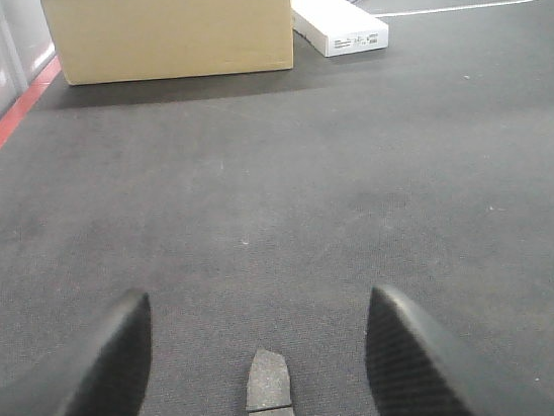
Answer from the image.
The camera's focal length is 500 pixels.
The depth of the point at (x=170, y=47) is 95 centimeters.
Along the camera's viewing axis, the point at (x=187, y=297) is 47 centimeters out.
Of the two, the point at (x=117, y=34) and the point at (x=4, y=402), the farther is the point at (x=117, y=34).
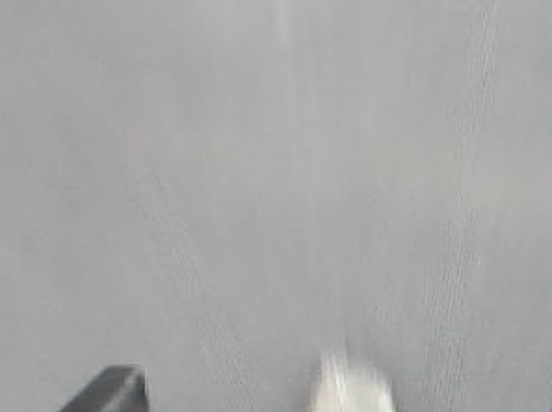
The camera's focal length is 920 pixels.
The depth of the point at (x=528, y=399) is 33 centimeters.
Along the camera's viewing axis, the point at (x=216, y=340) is 36 centimeters out.
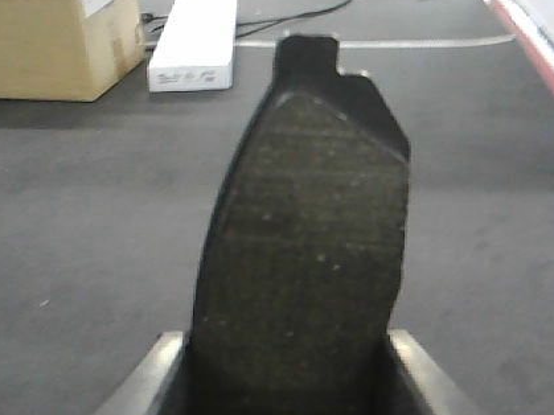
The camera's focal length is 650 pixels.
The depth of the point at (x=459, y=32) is 137 centimeters.
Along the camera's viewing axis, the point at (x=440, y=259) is 65 centimeters out.
